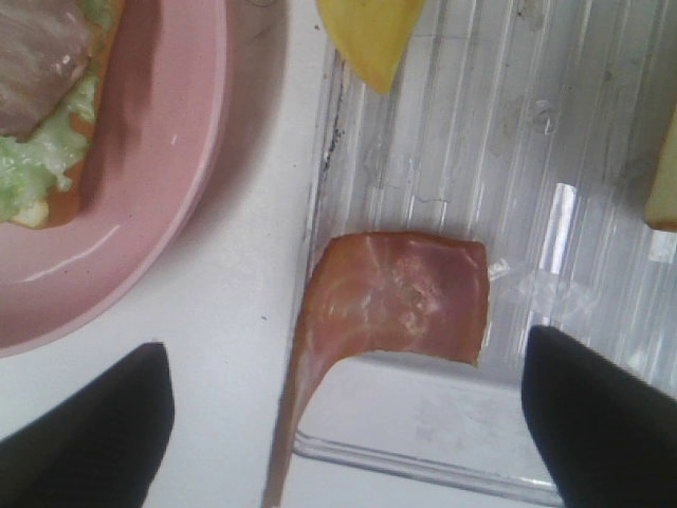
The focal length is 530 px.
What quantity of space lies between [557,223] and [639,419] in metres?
0.108

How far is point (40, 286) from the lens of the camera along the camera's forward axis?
0.194 m

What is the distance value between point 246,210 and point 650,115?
0.449 ft

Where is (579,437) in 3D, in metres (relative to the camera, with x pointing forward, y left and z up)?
(0.096, -0.043, -0.036)

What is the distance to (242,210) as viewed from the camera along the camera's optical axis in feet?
0.623

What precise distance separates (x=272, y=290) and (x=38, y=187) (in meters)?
0.082

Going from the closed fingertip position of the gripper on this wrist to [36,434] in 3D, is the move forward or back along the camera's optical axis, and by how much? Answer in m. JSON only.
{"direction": "back", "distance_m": 0.039}

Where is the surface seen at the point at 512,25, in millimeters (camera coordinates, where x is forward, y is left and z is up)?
(171, -56, 67)

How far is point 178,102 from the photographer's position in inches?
7.00

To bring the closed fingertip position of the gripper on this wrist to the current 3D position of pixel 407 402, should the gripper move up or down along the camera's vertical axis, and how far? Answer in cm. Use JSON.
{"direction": "down", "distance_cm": 3.1}

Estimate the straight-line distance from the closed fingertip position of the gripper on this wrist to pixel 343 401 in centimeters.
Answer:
8.4

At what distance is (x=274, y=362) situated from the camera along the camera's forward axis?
7.82 inches

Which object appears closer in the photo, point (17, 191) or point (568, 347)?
point (568, 347)

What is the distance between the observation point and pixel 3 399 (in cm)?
21.3

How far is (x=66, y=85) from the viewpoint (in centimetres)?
16.0

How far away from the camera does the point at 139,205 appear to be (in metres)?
0.186

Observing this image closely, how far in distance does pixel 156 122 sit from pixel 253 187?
3.9cm

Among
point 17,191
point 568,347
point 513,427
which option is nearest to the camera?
point 568,347

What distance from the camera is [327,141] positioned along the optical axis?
0.598 ft

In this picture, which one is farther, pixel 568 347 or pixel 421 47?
pixel 421 47

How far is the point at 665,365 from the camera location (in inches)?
7.22

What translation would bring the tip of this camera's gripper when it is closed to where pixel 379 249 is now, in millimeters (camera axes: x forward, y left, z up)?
(54, -13, 27)

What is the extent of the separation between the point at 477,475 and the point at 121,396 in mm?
150

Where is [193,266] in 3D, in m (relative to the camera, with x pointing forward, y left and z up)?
(0.195, 0.054, -0.012)

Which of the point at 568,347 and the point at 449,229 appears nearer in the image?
the point at 568,347

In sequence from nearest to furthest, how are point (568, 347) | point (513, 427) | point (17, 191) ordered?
1. point (568, 347)
2. point (17, 191)
3. point (513, 427)

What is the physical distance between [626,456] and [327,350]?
10.3 cm
